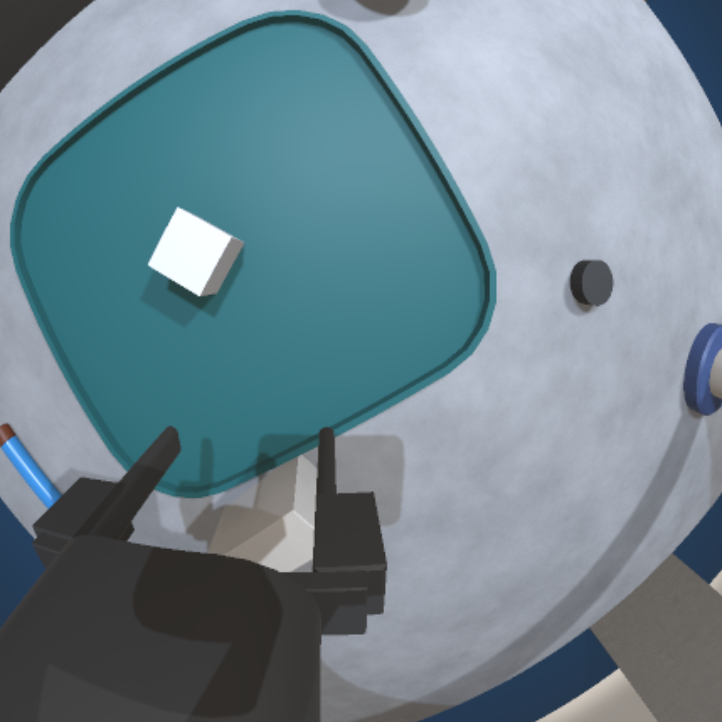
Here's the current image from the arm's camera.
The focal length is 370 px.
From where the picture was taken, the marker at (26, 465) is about 19.7 cm away.
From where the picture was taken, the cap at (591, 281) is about 21.4 cm away.
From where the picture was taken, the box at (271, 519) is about 17.3 cm away.
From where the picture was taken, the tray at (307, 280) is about 20.4 cm away.
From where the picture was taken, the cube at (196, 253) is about 16.3 cm away.
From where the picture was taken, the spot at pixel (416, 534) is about 25.6 cm away.
